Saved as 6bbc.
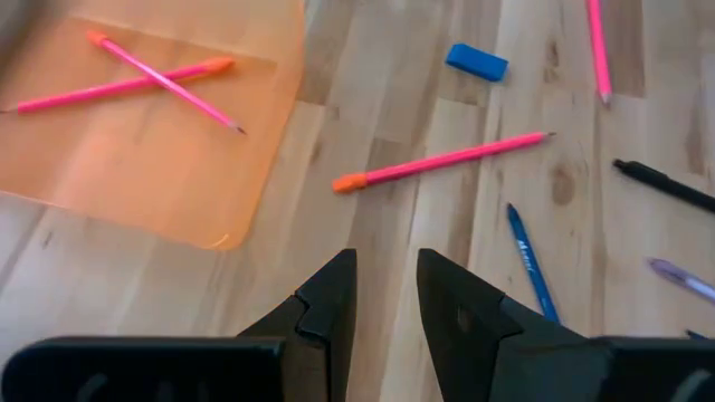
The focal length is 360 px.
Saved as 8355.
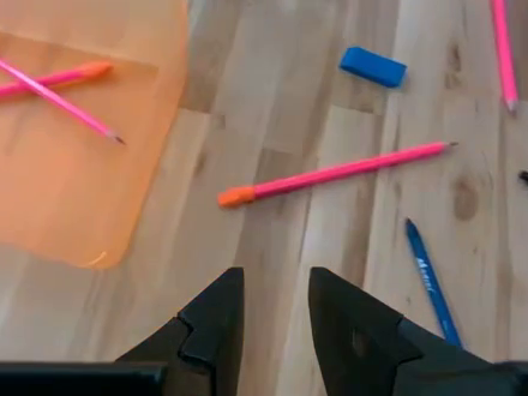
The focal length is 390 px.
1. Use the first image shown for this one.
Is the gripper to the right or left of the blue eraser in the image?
Left.
